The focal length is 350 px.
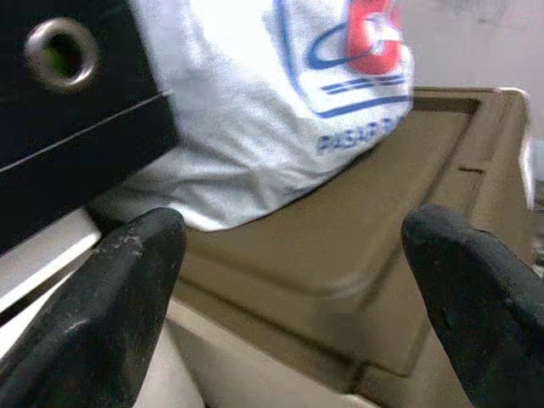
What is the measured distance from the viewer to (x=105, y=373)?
0.06m

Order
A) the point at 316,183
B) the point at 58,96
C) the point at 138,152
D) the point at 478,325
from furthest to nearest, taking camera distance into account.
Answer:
the point at 316,183
the point at 138,152
the point at 58,96
the point at 478,325

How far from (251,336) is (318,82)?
0.598 feet

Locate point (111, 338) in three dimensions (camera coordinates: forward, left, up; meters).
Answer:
(0.060, 0.028, -0.024)

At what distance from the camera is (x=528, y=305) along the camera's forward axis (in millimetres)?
57

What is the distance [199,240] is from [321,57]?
0.538ft

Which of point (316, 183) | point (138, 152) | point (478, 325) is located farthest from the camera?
point (316, 183)

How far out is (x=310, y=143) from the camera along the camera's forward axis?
259 mm

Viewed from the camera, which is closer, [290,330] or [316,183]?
[290,330]

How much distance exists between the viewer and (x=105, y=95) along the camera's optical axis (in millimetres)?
176

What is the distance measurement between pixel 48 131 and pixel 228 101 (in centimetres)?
10.5

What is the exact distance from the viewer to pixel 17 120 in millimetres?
148

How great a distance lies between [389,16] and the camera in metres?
0.27

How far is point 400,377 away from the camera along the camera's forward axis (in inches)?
5.59

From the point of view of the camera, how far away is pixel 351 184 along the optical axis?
286 millimetres

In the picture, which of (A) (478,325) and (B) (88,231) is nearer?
(A) (478,325)

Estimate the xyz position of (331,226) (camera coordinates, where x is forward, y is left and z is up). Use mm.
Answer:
(243, -41, -16)

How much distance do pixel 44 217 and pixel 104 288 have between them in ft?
0.44

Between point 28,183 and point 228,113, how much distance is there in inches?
4.66

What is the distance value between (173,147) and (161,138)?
1.0cm

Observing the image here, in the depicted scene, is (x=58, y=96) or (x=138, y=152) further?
(x=138, y=152)

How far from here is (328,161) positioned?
0.911ft

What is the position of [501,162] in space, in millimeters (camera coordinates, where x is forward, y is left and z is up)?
(260, -172, 31)
